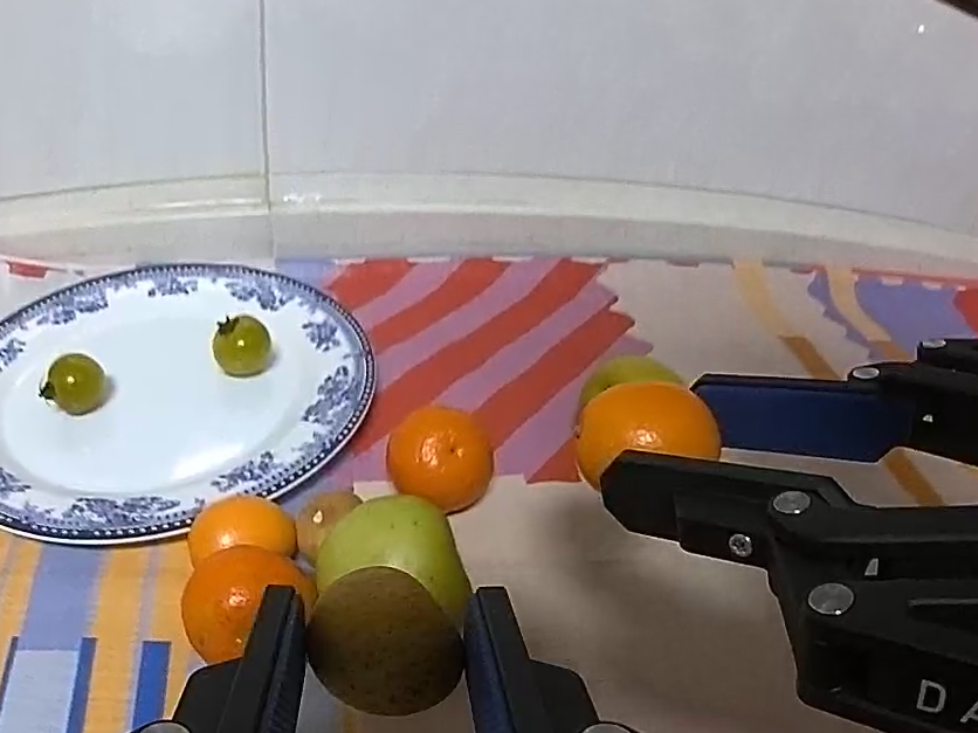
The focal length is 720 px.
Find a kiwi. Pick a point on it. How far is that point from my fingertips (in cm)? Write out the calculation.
Where the fingertips would meet: at (382, 612), depth ≈ 13.1 cm
Kiwi: at (381, 645), depth ≈ 11.1 cm
Ahead = object depth − fingertip depth = 11.1 − 13.1 = -2.0 cm
Right of the fingertips ≈ 0.0 cm
Down from the fingertips ≈ 0.0 cm
Total distance = √(ahead² + right² + down²) = √((-2.0)² + 0.0² + 0.0²) = 2.0 cm
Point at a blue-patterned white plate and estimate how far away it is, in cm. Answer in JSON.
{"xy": [180, 435], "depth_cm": 30.8}
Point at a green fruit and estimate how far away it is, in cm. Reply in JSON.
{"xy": [76, 382], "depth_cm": 30.6}
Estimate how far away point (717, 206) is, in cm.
43.6
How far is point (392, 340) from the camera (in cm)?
37.5
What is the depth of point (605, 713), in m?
0.21
